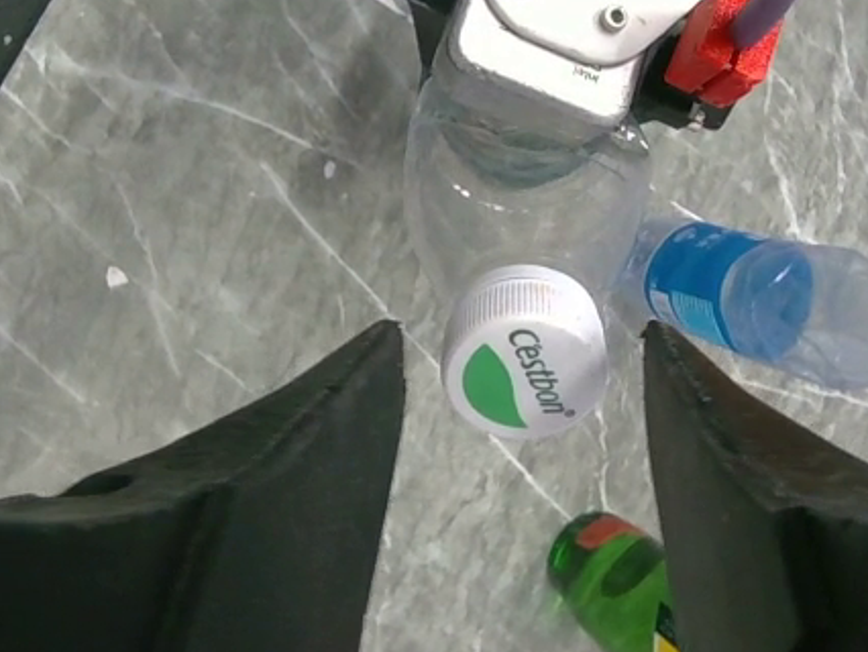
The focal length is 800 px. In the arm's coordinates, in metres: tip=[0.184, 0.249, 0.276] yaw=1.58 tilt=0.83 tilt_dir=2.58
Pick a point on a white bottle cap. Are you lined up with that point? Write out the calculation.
White bottle cap: pixel (526, 367)
Spot straight below the gripper: (520, 341)
Gap right in the picture ≈ 0.000 m
Gap up in the picture ≈ -0.005 m
Picture right, in the arm's axes = (cos(yaw), sin(yaw)) = (cos(1.58), sin(1.58)) = (-0.009, 1.000)
Picture up, in the arm's axes = (-sin(yaw), cos(yaw)) = (-1.000, -0.009)
Move = gap right × picture right + gap up × picture up = 0.000 × (-0.009, 1.000) + (-0.005) × (-1.000, -0.009) = (0.005, 0.000) m
New position = tip + move = (0.184, 0.249) + (0.005, 0.000) = (0.189, 0.249) m
Length of the move = √(0.005² + 0.000²) = 0.005 m
Lined up (within 0.02 m)? 0.005 < 0.02, so yes
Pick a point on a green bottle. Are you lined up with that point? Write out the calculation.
Green bottle: pixel (604, 563)
Spot straight below the gripper: (520, 341)
Gap right in the picture ≈ 0.171 m
Gap up in the picture ≈ -0.232 m
Picture right, in the arm's axes = (cos(yaw), sin(yaw)) = (cos(1.58), sin(1.58)) = (-0.009, 1.000)
Picture up, in the arm's axes = (-sin(yaw), cos(yaw)) = (-1.000, -0.009)
Move = gap right × picture right + gap up × picture up = 0.171 × (-0.009, 1.000) + (-0.232) × (-1.000, -0.009) = (0.230, 0.173) m
New position = tip + move = (0.184, 0.249) + (0.230, 0.173) = (0.414, 0.422) m
Length of the move = √(0.230² + 0.173²) = 0.288 m
Lined up (within 0.02 m)? 0.288 ≥ 0.02, so no
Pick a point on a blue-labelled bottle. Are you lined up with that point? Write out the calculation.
Blue-labelled bottle: pixel (816, 312)
Spot straight below the gripper: (520, 341)
Gap right in the picture ≈ 0.206 m
Gap up in the picture ≈ -0.055 m (measured parallel to the ground, though from here the point appears above the landing spot)
Picture right, in the arm's axes = (cos(yaw), sin(yaw)) = (cos(1.58), sin(1.58)) = (-0.009, 1.000)
Picture up, in the arm's axes = (-sin(yaw), cos(yaw)) = (-1.000, -0.009)
Move = gap right × picture right + gap up × picture up = 0.206 × (-0.009, 1.000) + (-0.055) × (-1.000, -0.009) = (0.053, 0.206) m
New position = tip + move = (0.184, 0.249) + (0.053, 0.206) = (0.237, 0.455) m
Length of the move = √(0.053² + 0.206²) = 0.213 m
Lined up (within 0.02 m)? 0.213 ≥ 0.02, so no
